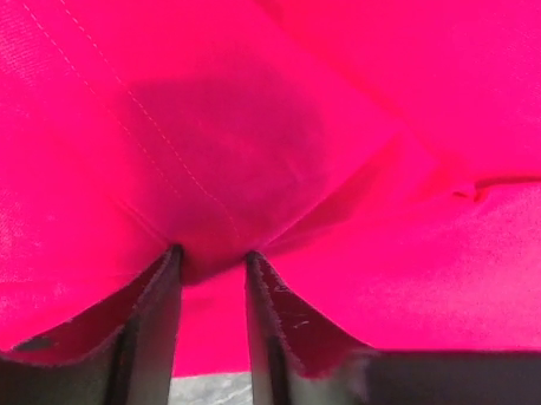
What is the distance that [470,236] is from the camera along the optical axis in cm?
18.4

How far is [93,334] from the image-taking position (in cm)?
7.8

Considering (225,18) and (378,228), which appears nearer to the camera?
(225,18)

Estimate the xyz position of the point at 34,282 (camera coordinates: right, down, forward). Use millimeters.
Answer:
(-73, 25, 136)

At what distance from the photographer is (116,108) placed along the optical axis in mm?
117

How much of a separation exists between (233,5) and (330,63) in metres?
0.03

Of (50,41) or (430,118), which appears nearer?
(50,41)

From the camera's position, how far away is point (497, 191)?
0.577 ft

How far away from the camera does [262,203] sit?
0.14 m

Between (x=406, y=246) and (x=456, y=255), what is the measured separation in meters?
0.03

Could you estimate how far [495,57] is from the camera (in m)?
0.15

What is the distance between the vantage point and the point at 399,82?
13.9 cm

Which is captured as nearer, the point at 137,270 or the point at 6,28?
the point at 6,28

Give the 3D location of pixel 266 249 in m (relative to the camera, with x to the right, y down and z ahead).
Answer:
(-0.002, 0.016, 0.156)

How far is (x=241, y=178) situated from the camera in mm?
138

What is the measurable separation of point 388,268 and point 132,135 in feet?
0.36

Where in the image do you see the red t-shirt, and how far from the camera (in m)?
(32, 96), 0.109 m
